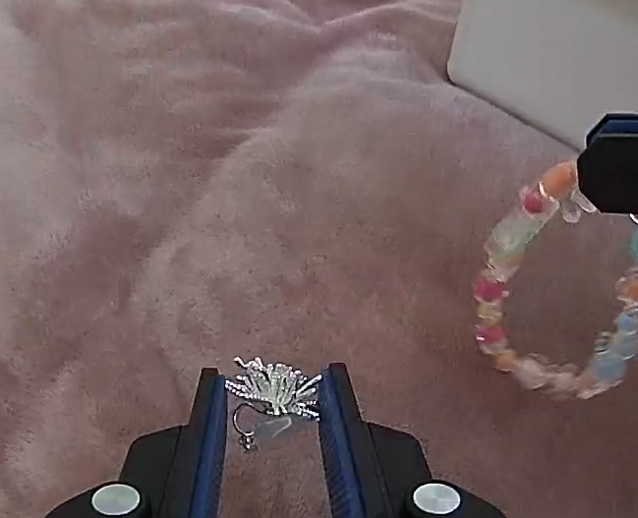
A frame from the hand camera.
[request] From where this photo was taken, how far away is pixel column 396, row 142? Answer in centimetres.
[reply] ~25.9 cm
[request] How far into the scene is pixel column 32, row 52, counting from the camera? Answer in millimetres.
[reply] ~252 mm
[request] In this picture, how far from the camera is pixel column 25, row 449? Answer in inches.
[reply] ~6.3 in
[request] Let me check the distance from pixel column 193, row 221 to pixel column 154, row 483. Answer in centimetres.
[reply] ~14.8 cm
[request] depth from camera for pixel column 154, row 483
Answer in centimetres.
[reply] ~8.4 cm
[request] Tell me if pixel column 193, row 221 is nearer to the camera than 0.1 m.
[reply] No
